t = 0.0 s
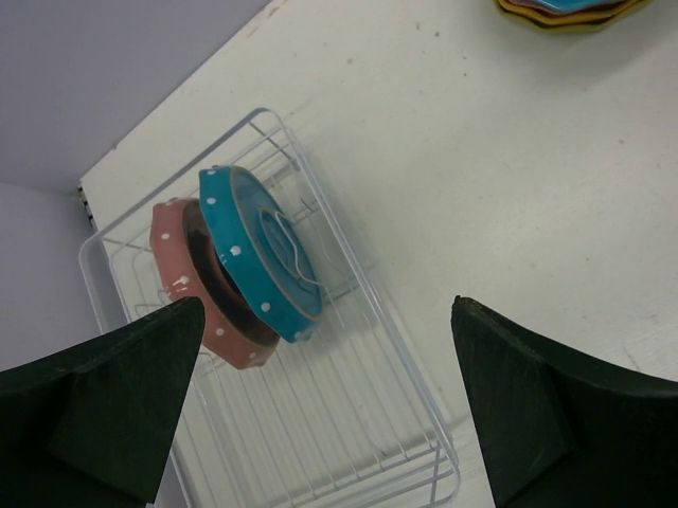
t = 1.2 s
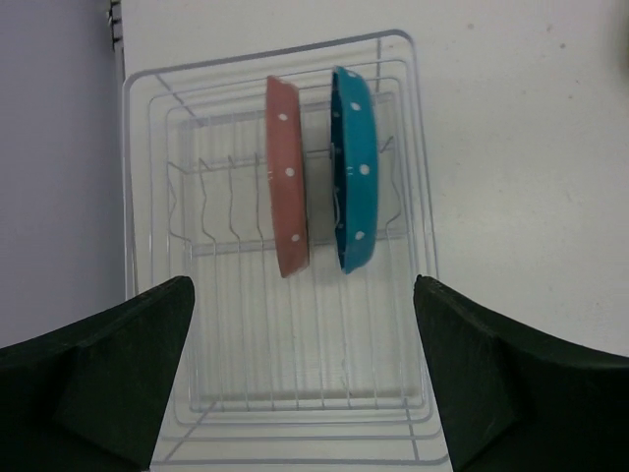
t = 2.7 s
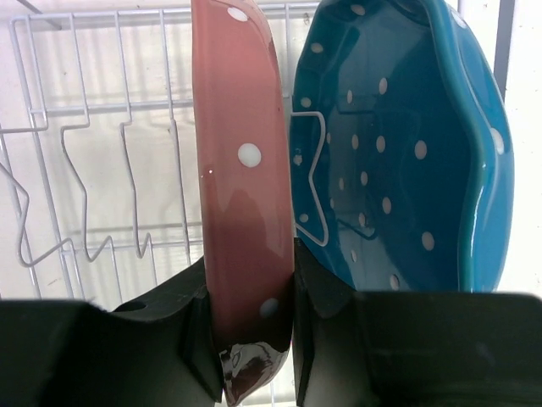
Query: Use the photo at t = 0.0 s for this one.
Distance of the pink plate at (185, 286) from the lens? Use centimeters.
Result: ~33.2 cm
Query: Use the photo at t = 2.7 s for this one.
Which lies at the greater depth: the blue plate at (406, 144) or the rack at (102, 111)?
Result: the rack
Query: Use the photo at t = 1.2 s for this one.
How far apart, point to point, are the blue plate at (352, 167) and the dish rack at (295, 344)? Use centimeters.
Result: ~26.1 cm
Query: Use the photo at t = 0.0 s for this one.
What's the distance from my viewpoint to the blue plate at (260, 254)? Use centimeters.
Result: ~32.6 cm
